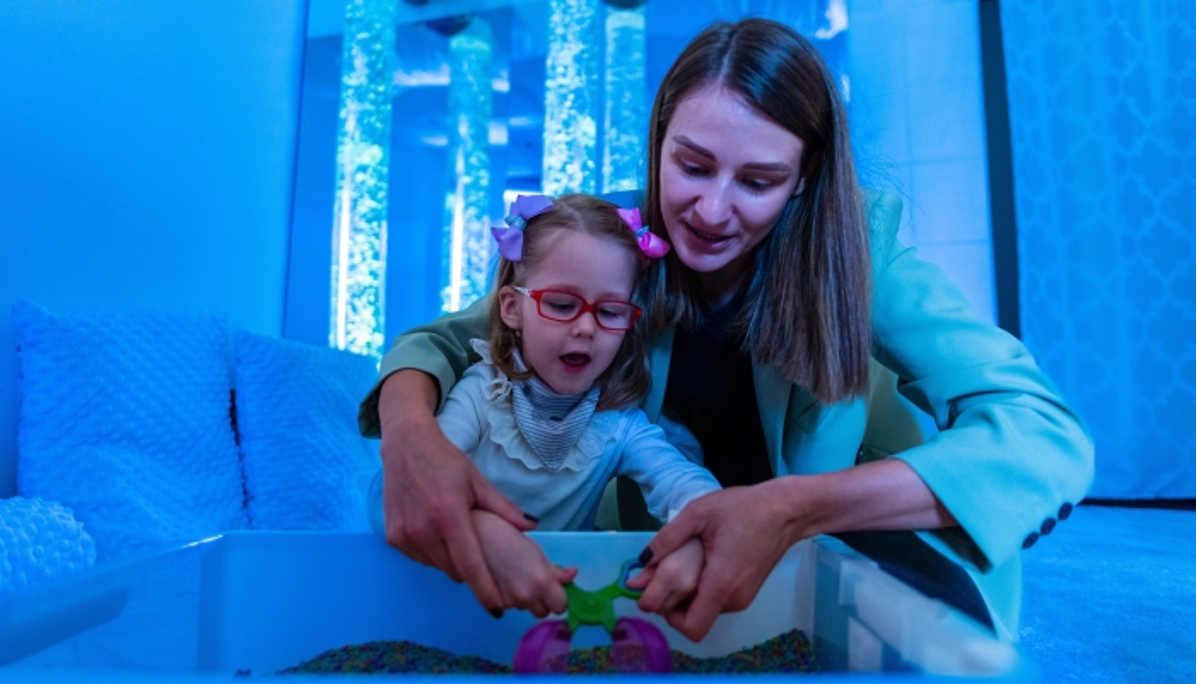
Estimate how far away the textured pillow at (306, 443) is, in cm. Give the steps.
Endpoints: (305, 343), (305, 529)
Physical size ≈ 33.5 cm
Apparent size = 529 − 343 = 186 px
Focal length ≈ 860 px
Depth = focal length × physical size / apparent size = 860 × 33.5 / 186 = 154.9 cm
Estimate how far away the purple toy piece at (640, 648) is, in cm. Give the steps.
Endpoints: (609, 655), (671, 655)
Physical size ≈ 5.0 cm
Apparent size = 671 − 609 = 62 px
Depth = focal length × physical size / apparent size = 860 × 5.0 / 62 = 69.4 cm
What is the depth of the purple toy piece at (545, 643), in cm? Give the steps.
Endpoints: (516, 647), (570, 647)
Physical size ≈ 4.4 cm
Apparent size = 570 − 516 = 54 px
Depth = focal length × physical size / apparent size = 860 × 4.4 / 54 = 70.1 cm
